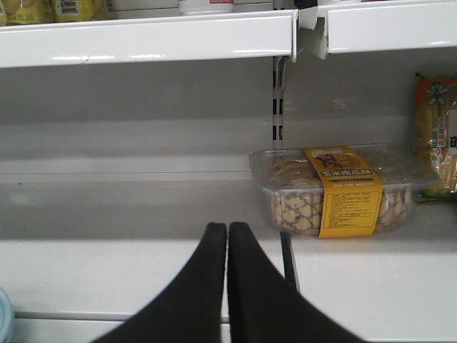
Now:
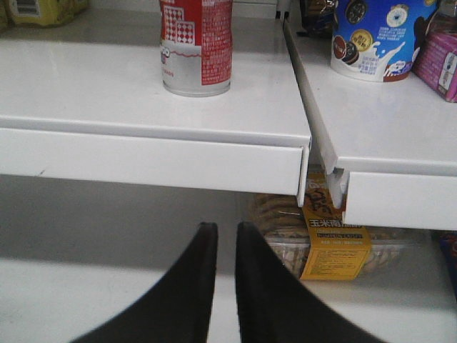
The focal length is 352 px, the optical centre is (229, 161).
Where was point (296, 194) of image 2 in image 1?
[291, 52]
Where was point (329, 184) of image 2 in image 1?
[318, 51]
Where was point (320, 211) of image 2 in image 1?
[332, 166]
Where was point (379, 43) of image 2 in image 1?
out of view
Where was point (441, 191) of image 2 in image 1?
[403, 16]
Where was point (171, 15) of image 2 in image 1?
out of view
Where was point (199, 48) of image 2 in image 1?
out of view
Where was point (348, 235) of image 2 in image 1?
[359, 179]
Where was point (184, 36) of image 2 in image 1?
out of view
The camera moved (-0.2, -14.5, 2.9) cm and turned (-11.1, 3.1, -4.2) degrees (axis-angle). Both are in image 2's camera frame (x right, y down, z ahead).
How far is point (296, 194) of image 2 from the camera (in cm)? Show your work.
Same point in image 1: (291, 52)
Lens distortion: small
Corrected for the turn = (291, 52) rotated by (11.1, -3.1, 4.2) degrees = (287, -22)
Disparity in y = -22 - 194 = -216 px
Pixels from centre = -22 - 161 = -183 px
Depth = (focal length · move down - pixels from centre · move ahead) / disparity = (352 · (-14.5) - (-183) · 2.9) / (-216) = (-5104 - (-530.7)) / (-216) = -4573.3 / (-216) = 21.2 cm
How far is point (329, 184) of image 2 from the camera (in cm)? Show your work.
Same point in image 1: (318, 51)
Lens distortion: small
Corrected for the turn = (318, 51) rotated by (11.1, -3.1, 4.2) degrees = (315, -21)
Disparity in y = -21 - 184 = -205 px
Pixels from centre = -21 - 161 = -182 px
Depth = (focal length · move down - pixels from centre · move ahead) / disparity = (352 · (-14.5) - (-182) · 2.9) / (-205) = (-5104 - (-527.8)) / (-205) = -4576.2 / (-205) = 22.3 cm
